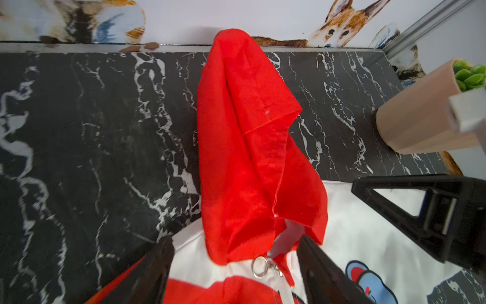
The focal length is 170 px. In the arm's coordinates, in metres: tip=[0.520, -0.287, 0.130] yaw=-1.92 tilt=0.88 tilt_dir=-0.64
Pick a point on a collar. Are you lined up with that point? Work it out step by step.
Collar: at (226, 229)
Going straight down, the gripper lands at: (211, 233)
Gap right in the picture ~ 0.016 m
Gap up in the picture ~ 0.003 m
Picture right, in the arm's axes = (cos(yaw), sin(yaw)) = (cos(-1.92), sin(-1.92)) = (-0.342, -0.940)
Picture up, in the arm's axes = (-sin(yaw), cos(yaw)) = (0.940, -0.342)
Move = gap right * picture right + gap up * picture up = 0.016 * (-0.342, -0.940) + 0.003 * (0.940, -0.342) = (-0.003, -0.016) m
Target = tip + move = (0.520, -0.287) + (-0.003, -0.016) = (0.517, -0.303) m
Length of the move = sqrt((-0.003)**2 + (-0.016)**2) = 0.016 m
Lined up (within 0.02 m)? 0.016 < 0.02, so yes
